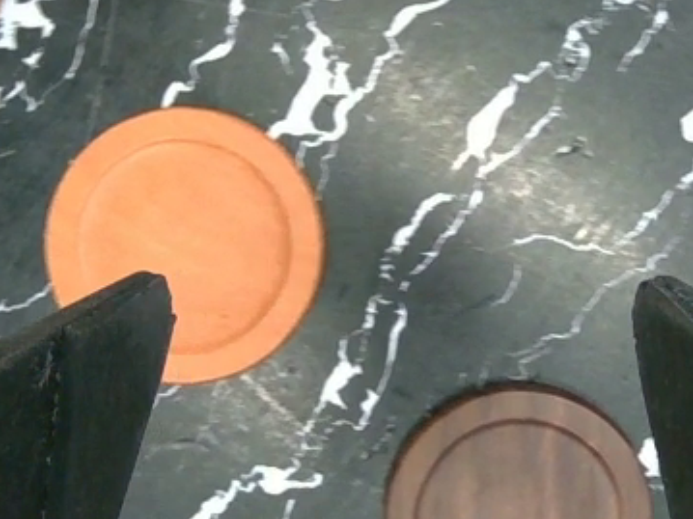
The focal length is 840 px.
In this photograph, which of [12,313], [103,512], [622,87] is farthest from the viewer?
[12,313]

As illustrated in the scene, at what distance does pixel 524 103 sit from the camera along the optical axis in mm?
274

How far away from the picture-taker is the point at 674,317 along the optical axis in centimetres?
12.2

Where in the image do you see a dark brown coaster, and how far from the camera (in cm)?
(518, 514), 28.0 cm

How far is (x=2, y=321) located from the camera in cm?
29.3

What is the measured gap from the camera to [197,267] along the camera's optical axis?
0.921 ft

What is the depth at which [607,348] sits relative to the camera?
279mm

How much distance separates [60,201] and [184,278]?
0.154ft

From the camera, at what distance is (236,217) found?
278 millimetres

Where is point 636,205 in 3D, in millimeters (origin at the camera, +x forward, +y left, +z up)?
(274, -98, 18)

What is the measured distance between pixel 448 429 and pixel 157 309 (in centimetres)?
15.0

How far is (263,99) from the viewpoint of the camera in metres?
0.281

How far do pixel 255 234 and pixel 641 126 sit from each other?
0.134m

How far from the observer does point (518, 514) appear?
0.280 meters

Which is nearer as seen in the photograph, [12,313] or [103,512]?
[103,512]

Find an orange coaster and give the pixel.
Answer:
[184,240]

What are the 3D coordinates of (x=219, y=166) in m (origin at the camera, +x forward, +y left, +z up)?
(0.277, 0.041, 0.031)

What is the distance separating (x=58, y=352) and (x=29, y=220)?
0.625ft

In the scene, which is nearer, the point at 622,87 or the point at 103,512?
the point at 103,512
